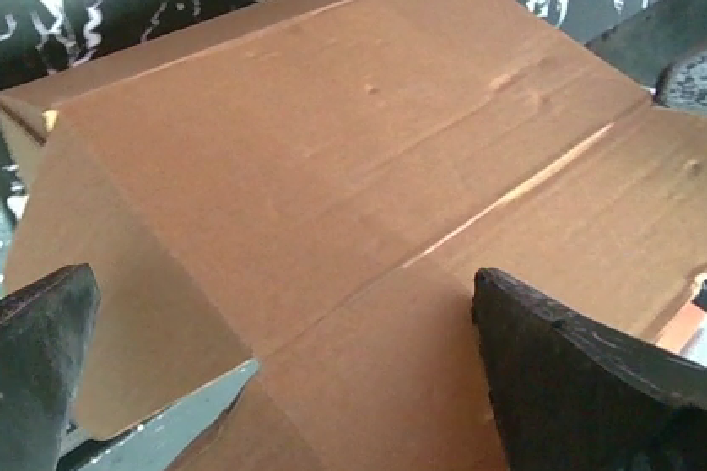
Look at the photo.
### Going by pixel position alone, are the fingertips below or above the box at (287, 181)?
below

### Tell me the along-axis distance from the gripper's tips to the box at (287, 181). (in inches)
1.0 inches

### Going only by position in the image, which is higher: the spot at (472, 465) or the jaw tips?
the jaw tips

